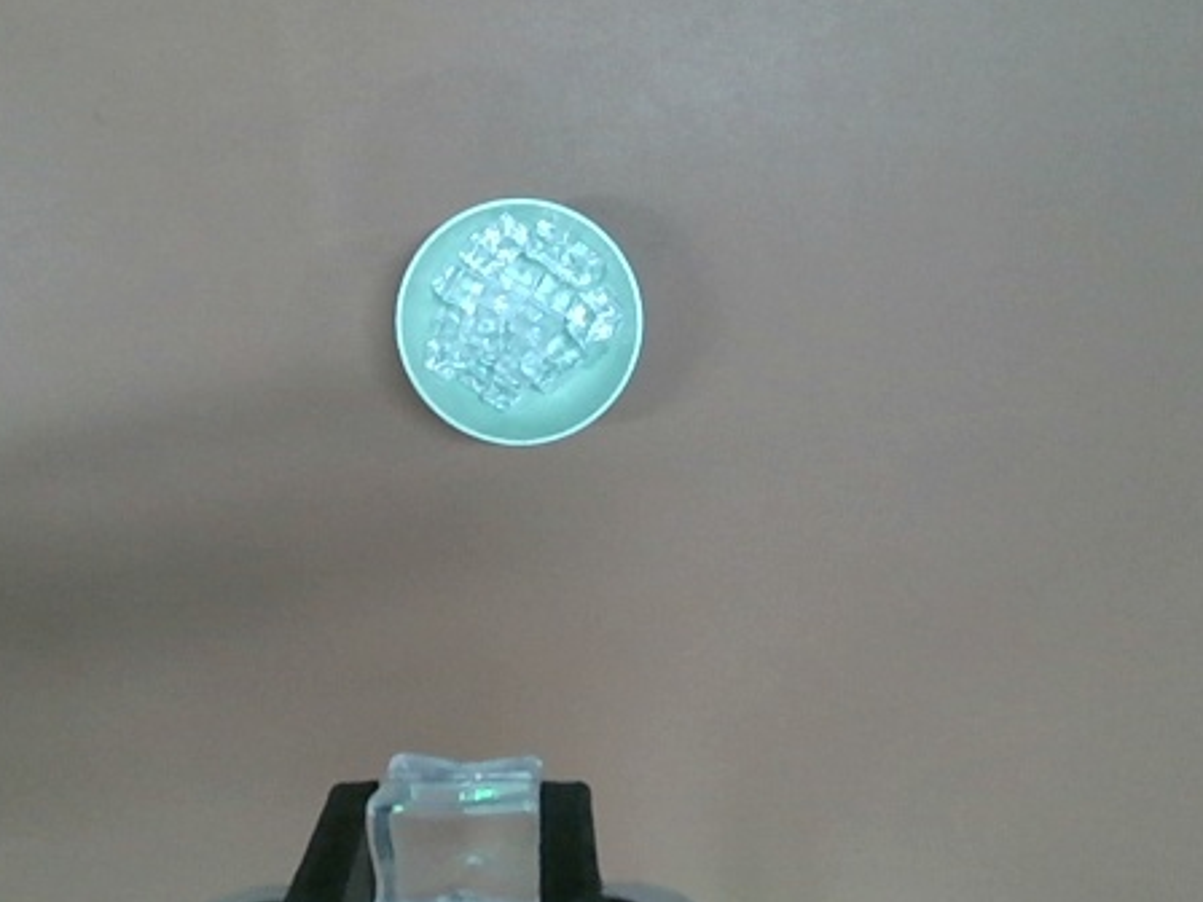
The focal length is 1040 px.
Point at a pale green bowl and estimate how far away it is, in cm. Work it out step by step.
Pixel: (559, 414)
Edges: (396, 322), (643, 322)
Size in the image = 643 − 396 = 247 px
Real size ≈ 13.5 cm
Distance from the camera = focal length × real size ÷ size in the image = 1040 × 13.5 ÷ 247 = 56.8 cm
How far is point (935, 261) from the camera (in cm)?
60.1
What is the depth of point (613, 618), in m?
0.66
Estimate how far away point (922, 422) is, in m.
0.62
